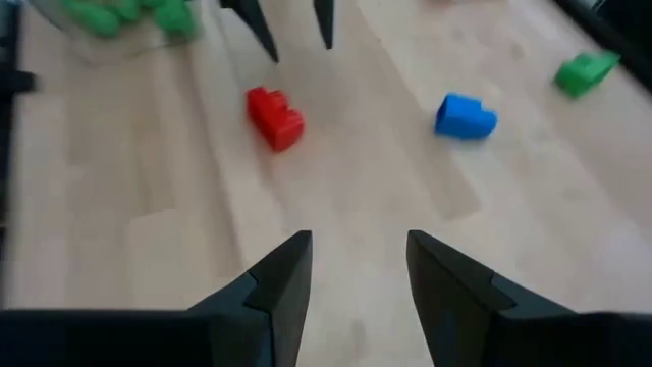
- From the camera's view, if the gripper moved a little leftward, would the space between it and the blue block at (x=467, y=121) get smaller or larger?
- Larger.
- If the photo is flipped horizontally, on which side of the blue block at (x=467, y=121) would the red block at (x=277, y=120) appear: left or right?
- Right.
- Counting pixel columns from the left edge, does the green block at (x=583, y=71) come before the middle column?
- No.
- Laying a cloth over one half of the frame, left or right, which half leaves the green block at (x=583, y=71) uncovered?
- Left.
